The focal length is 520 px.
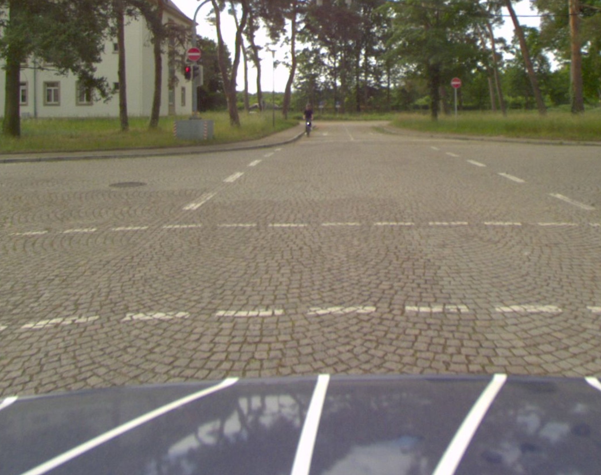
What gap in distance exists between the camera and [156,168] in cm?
1481

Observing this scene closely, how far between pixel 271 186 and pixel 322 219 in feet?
11.6

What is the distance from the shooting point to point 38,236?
25.5ft

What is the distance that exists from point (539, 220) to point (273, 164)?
875cm

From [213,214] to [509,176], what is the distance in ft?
25.0

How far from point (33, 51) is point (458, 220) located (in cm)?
1522

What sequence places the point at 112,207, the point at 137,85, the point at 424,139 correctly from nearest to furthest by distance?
the point at 112,207 → the point at 424,139 → the point at 137,85

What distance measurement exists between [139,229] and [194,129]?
15426 millimetres

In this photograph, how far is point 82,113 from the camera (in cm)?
4628

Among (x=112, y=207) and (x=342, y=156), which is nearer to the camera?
(x=112, y=207)

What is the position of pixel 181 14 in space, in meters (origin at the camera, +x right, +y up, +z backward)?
(-12.62, 23.53, -52.52)

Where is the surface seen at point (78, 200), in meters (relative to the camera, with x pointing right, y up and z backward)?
(-4.14, 0.74, -10.16)

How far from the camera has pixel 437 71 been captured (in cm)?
3407

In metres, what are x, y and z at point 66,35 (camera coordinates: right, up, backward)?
(-7.96, 6.84, -17.13)

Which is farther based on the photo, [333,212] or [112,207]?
[112,207]

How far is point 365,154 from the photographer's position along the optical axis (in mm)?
18276

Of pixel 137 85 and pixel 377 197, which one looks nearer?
pixel 377 197

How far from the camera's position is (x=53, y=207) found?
9.50 metres

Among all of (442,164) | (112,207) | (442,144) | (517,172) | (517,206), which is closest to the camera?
(517,206)

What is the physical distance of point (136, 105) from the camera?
150 ft

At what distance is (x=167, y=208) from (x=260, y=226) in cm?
229

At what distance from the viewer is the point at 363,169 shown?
13869 mm

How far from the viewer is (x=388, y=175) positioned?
1259 cm
